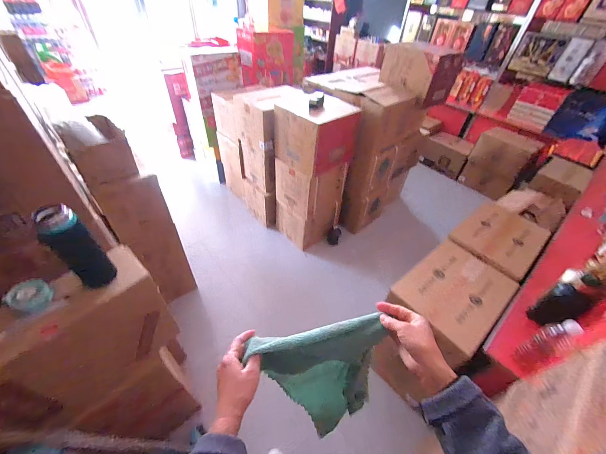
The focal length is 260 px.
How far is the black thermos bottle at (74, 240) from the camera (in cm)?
55.1
